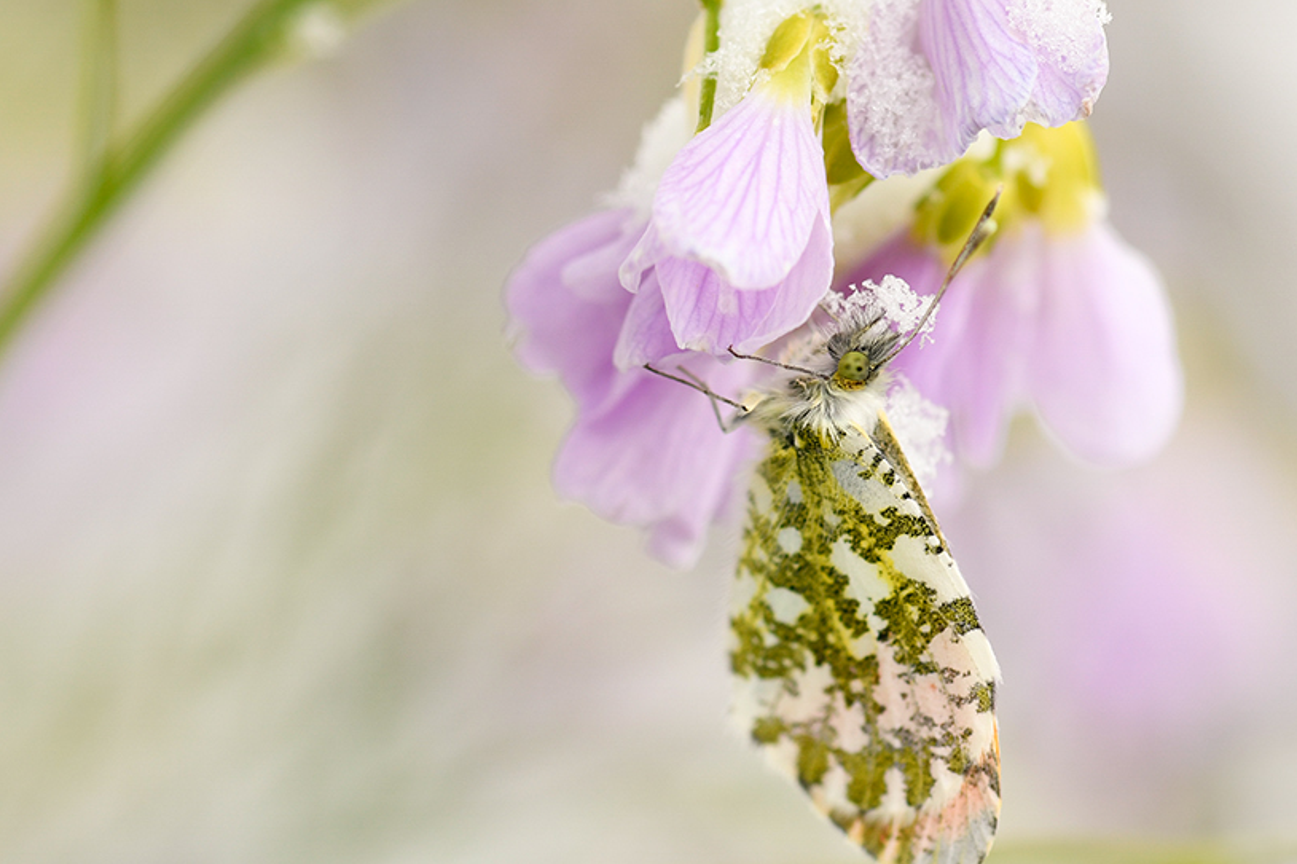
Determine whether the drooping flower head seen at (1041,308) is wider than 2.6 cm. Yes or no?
No.

